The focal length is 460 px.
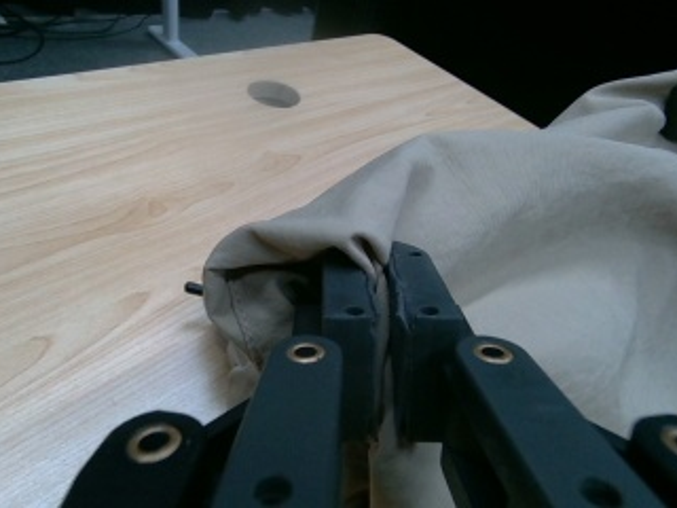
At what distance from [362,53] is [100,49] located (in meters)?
1.573

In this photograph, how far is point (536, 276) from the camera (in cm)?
15.7

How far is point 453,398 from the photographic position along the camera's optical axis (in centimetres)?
7.6

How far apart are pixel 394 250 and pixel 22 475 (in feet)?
0.579

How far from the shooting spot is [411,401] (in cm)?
8.0

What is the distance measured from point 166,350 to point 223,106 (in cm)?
24.3

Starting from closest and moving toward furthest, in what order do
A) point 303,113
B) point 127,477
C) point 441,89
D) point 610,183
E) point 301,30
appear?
point 127,477 → point 610,183 → point 303,113 → point 441,89 → point 301,30

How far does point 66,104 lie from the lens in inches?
13.57

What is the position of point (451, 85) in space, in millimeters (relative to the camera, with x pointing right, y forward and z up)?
(134, 549, 200)

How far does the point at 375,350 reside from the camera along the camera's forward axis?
81mm

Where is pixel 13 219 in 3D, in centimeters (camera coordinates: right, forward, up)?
(-18.8, 25.9, 2.0)

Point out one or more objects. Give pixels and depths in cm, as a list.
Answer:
- cloth [555, 223]: 15.9 cm

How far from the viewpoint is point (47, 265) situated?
244 millimetres

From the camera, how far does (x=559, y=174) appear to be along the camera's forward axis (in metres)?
0.161

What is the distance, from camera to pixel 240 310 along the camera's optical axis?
0.400 feet

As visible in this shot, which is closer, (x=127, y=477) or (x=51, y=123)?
(x=127, y=477)

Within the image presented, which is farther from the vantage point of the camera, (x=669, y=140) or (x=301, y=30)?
(x=301, y=30)

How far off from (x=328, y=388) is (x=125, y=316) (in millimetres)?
203
